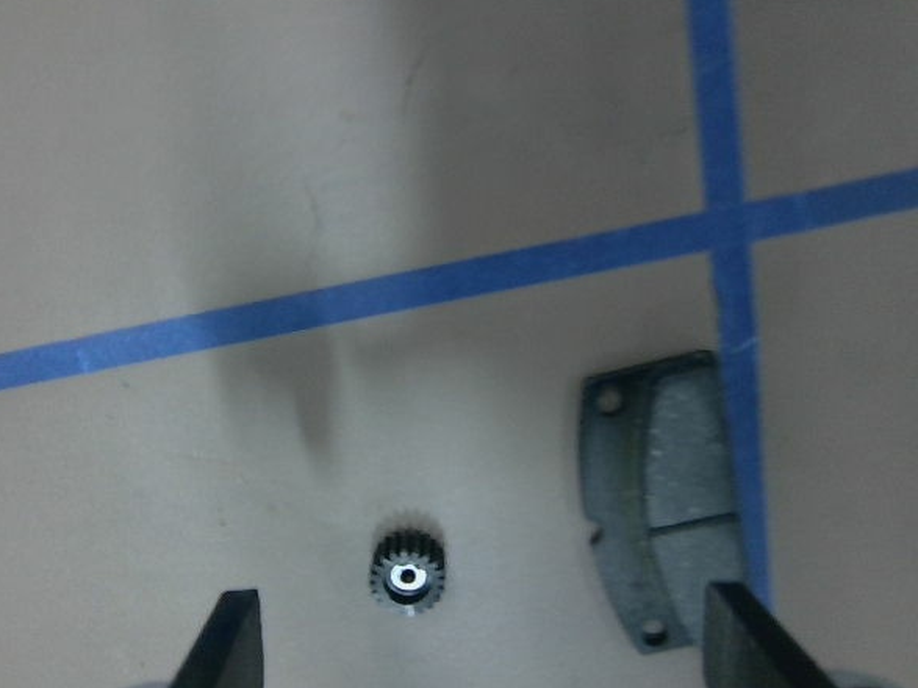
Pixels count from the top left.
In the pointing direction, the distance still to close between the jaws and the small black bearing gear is 4 cm.
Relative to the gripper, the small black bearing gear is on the left.
